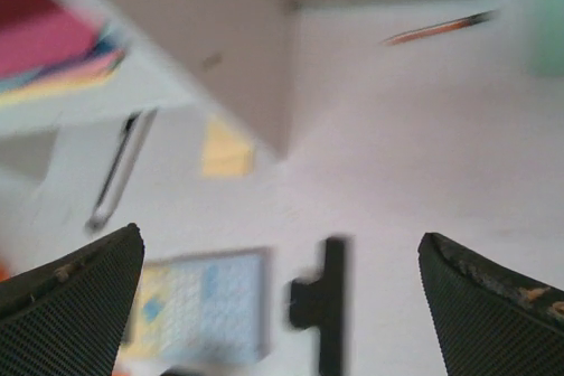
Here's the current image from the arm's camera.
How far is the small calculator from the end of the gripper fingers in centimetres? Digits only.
23.1
